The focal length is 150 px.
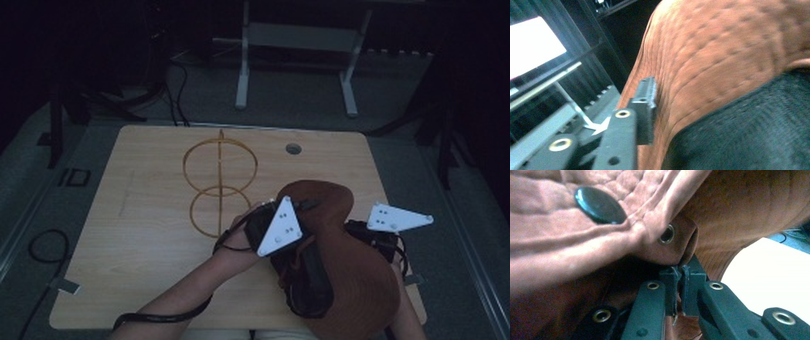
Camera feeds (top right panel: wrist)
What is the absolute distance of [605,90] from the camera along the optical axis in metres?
2.500

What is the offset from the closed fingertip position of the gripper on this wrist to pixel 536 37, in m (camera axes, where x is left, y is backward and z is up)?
(1.114, -1.248, 0.436)

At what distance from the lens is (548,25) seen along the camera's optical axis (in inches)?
57.02

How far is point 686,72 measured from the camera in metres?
0.094

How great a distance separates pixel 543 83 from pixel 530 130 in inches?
28.55

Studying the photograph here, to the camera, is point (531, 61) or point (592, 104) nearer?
point (531, 61)

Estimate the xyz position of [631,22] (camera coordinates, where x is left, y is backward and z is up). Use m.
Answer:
(0.249, -1.362, 0.559)

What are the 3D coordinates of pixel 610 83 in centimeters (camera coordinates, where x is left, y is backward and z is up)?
(84.3, -259.1, 3.3)

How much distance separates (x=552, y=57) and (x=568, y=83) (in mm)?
688

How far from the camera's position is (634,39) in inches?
56.68

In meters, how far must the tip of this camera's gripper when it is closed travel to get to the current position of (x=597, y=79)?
2.500

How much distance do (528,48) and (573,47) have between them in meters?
1.017

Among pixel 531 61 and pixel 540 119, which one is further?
pixel 540 119

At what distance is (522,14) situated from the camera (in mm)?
1815

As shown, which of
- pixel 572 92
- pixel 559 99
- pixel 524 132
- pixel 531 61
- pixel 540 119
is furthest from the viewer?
pixel 572 92

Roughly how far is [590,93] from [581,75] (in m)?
0.287

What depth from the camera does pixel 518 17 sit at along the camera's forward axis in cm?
178.8

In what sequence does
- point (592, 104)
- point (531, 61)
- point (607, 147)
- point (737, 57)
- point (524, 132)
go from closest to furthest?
1. point (607, 147)
2. point (737, 57)
3. point (531, 61)
4. point (524, 132)
5. point (592, 104)

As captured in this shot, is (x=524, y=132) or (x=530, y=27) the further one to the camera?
(x=524, y=132)

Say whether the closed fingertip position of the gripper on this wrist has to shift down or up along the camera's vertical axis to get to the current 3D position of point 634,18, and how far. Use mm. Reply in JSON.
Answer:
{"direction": "up", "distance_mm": 594}

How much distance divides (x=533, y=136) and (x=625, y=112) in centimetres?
179.8

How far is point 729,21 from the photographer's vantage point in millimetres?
84

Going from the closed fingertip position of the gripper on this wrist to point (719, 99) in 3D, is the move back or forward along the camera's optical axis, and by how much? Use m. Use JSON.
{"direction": "back", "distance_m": 0.031}

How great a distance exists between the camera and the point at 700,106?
8.6 cm

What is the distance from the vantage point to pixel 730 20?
84 mm

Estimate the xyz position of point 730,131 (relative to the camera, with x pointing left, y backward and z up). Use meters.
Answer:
(-0.033, -0.071, -0.022)

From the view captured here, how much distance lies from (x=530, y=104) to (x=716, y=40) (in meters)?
2.052
